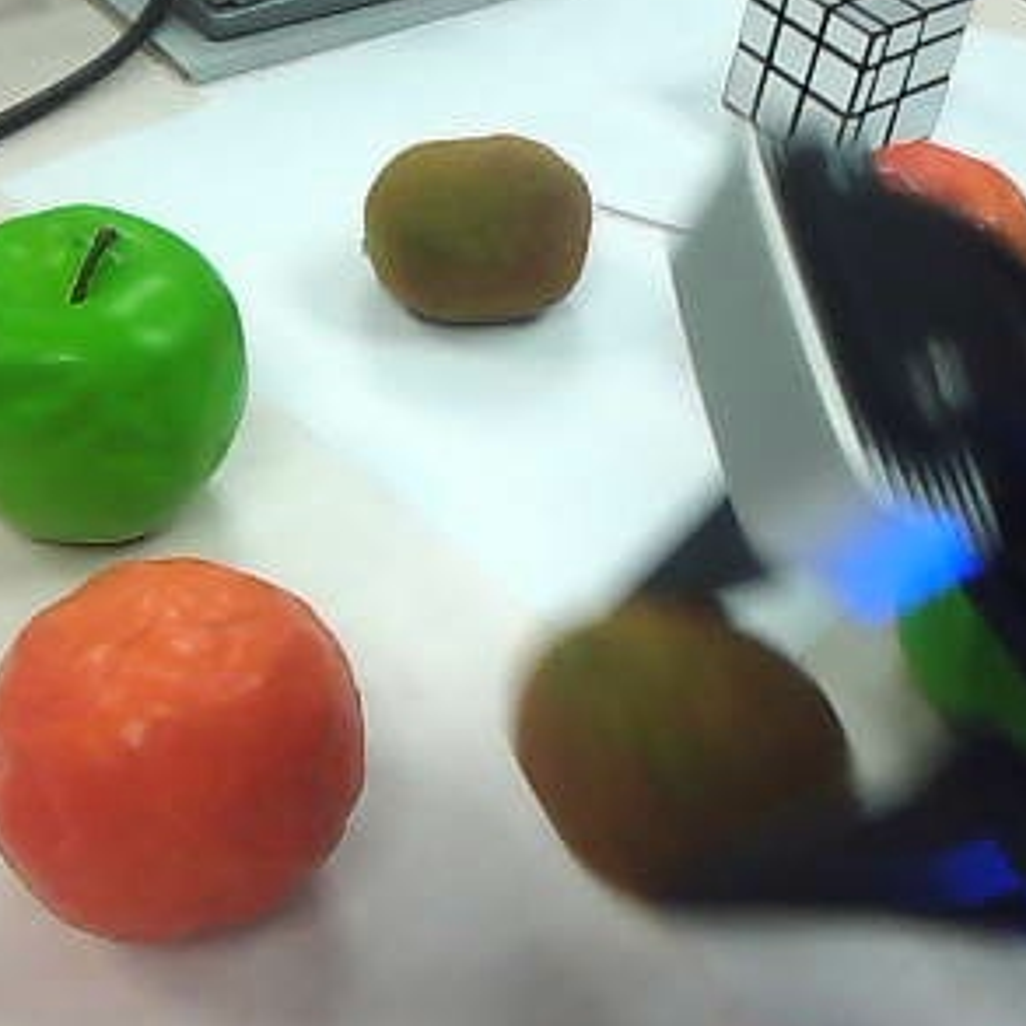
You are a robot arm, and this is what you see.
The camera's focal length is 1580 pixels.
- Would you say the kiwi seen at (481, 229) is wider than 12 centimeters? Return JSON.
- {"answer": false}
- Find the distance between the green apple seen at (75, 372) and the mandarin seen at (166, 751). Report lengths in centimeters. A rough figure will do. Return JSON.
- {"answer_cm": 11}
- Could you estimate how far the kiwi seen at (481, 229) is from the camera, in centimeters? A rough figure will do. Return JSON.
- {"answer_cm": 46}
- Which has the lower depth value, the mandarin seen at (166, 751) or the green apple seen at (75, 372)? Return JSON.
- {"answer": "mandarin"}
